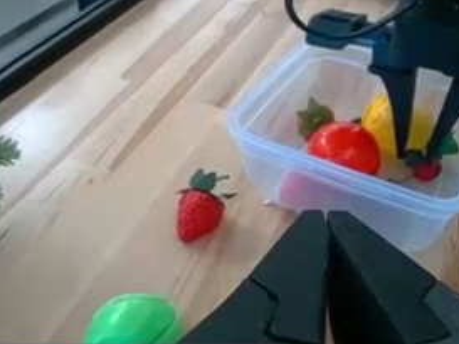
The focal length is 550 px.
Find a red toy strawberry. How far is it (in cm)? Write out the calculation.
Pixel: (200, 208)
Endpoints: (180, 196), (221, 216)
Size in the image = sqrt((221 - 180)^2 + (216 - 196)^2) = 46 px
Real size: about 3.0 cm
Depth = focal length * real size / size in the image = 550 * 3.0 / 46 = 35.9 cm
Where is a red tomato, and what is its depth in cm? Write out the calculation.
Pixel: (342, 145)
Endpoints: (316, 132), (379, 155)
Size in the image = sqrt((379 - 316)^2 + (155 - 132)^2) = 67 px
Real size: about 4.8 cm
Depth = focal length * real size / size in the image = 550 * 4.8 / 67 = 39.4 cm
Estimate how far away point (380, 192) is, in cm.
32.6
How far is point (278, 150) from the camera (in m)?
0.345
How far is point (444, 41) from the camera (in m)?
0.346
